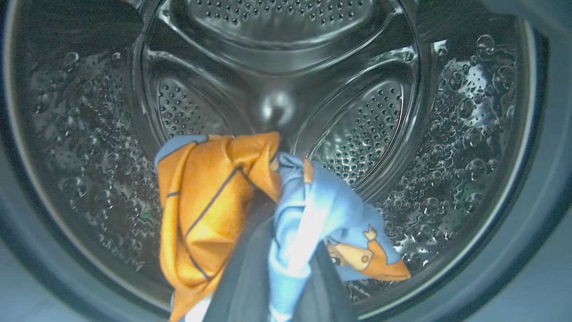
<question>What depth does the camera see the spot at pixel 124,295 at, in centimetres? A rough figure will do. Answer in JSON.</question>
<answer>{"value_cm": 18}</answer>
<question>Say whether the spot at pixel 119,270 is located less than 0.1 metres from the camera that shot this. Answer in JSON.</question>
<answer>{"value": false}</answer>
